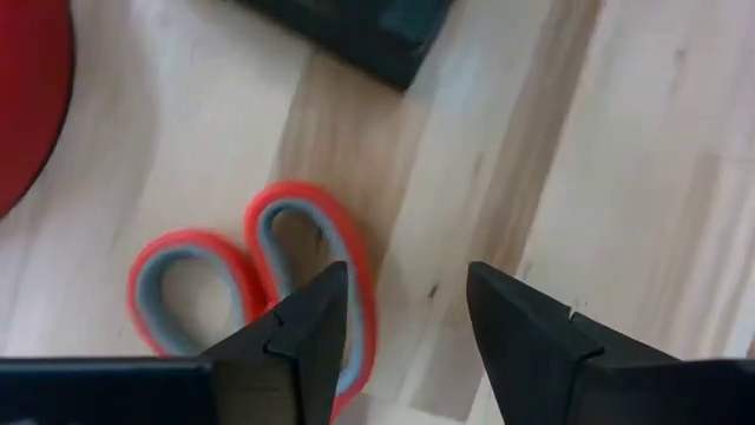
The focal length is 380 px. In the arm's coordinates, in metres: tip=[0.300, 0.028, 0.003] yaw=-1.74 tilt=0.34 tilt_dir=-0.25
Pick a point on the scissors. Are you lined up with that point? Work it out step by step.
Scissors: pixel (254, 278)
Spot straight below the gripper: (409, 273)
Offset right in the picture ≈ -0.049 m
Offset up in the picture ≈ 0.000 m
Picture right, in the arm's axes = (cos(yaw), sin(yaw)) = (cos(-1.74), sin(-1.74)) = (-0.168, -0.986)
Picture up, in the arm's axes = (-sin(yaw), cos(yaw)) = (0.986, -0.168)
Move = offset right · picture right + offset up · picture up = -0.049 · (-0.168, -0.986) + 0.000 · (0.986, -0.168) = (0.008, 0.048) m
Target = tip + move = (0.300, 0.028) + (0.008, 0.048) = (0.308, 0.076) m
Distance to move = √(0.008² + 0.048²) = 0.049 m
Lined up (within 0.02 m)? 0.049 ≥ 0.02, so no
